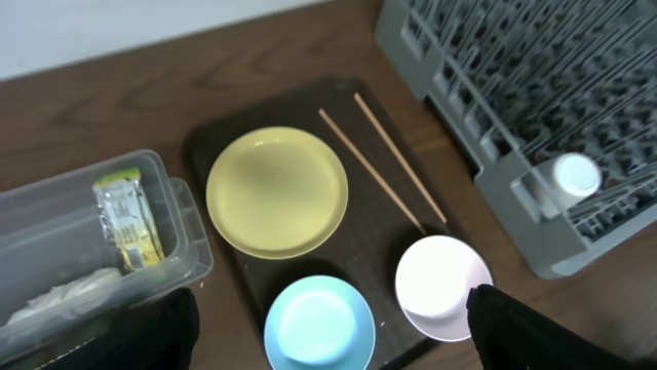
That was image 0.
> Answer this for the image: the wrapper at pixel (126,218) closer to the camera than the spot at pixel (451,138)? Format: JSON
{"estimate": true}
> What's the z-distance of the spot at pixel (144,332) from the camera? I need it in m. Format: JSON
{"estimate_m": 0.070}
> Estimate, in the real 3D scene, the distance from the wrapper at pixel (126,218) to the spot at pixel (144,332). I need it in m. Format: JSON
{"estimate_m": 0.339}
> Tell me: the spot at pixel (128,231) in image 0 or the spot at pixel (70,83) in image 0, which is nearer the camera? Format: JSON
{"estimate": "spot at pixel (128,231) in image 0"}
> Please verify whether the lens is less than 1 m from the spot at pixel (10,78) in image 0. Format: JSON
{"estimate": true}
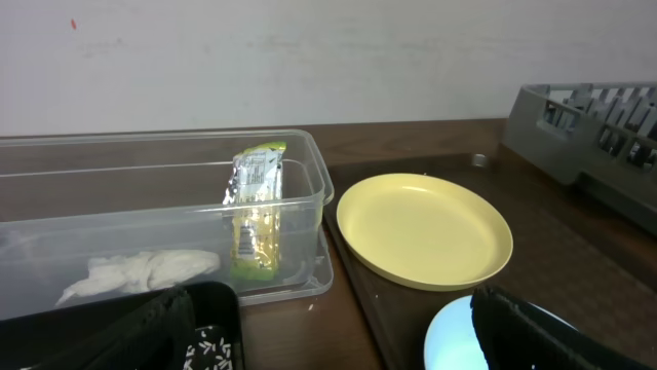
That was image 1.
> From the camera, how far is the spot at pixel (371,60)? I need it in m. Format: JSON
{"estimate_m": 0.578}
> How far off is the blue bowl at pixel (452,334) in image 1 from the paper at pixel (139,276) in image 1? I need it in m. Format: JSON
{"estimate_m": 0.237}
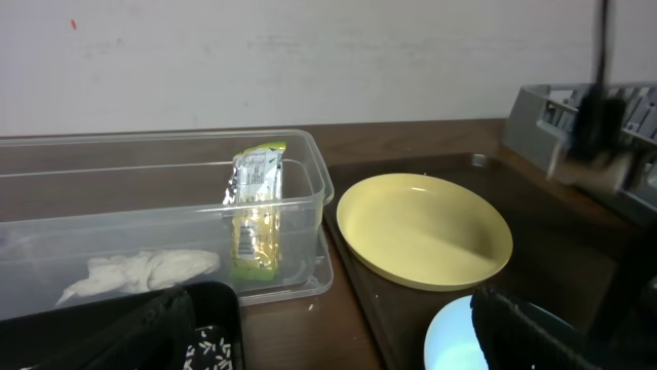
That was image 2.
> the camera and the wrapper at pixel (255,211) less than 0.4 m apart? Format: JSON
{"estimate": true}
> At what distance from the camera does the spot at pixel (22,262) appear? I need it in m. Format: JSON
{"estimate_m": 0.224}
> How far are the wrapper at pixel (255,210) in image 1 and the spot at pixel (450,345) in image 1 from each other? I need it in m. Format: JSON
{"estimate_m": 0.173}
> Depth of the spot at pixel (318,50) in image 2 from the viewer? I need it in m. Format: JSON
{"estimate_m": 0.552}
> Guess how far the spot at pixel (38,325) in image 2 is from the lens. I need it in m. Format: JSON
{"estimate_m": 0.224}
